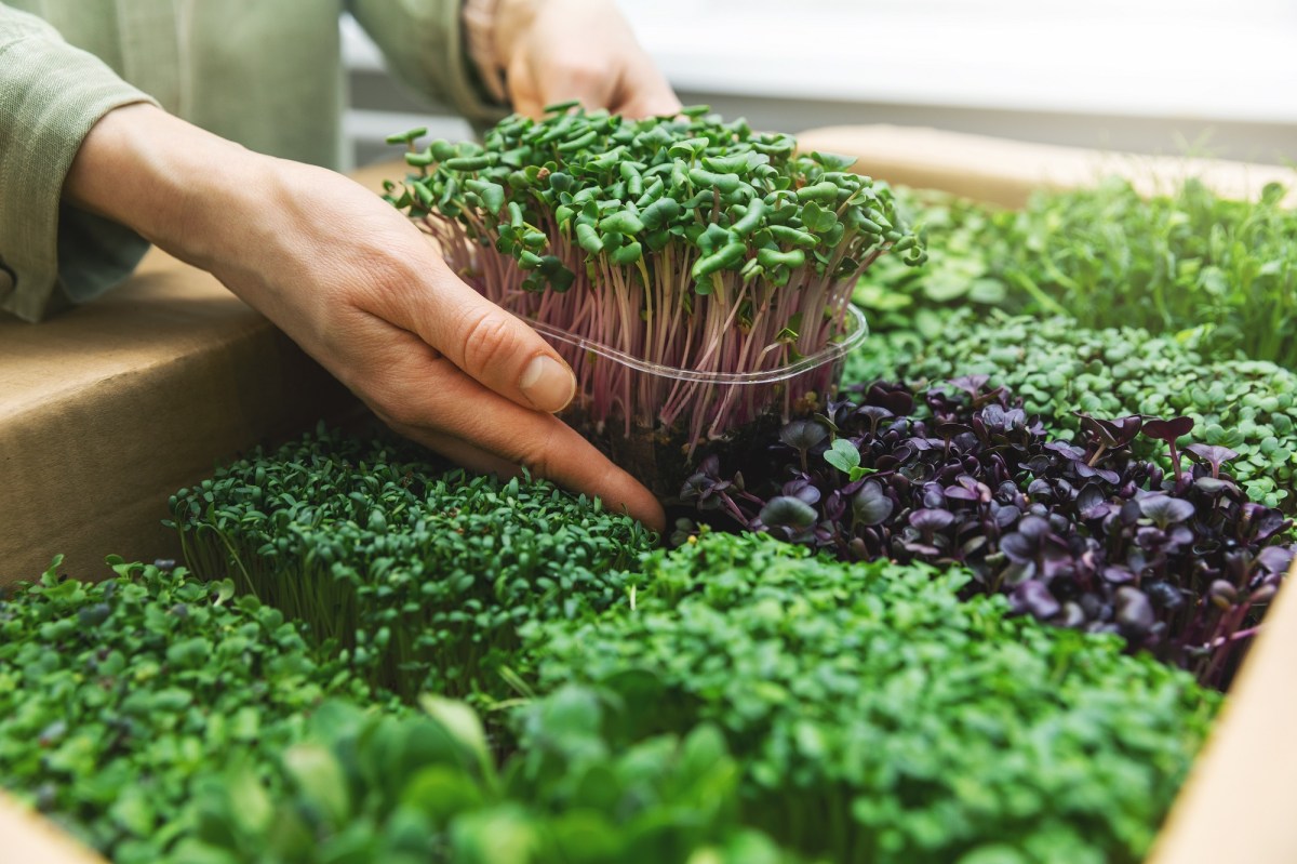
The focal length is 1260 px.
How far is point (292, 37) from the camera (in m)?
0.519
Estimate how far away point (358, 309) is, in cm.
36.3
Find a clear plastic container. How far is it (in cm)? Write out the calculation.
Location: (689, 400)
Edge pixels: (564, 415), (837, 382)
Apparent span = √((837 − 564)² + (415 − 382)²) = 275 px
Real span ≈ 8.5 cm
Distance = focal length × real span ÷ apparent span = 1260 × 8.5 ÷ 275 = 38.9 cm
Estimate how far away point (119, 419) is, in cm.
37.0
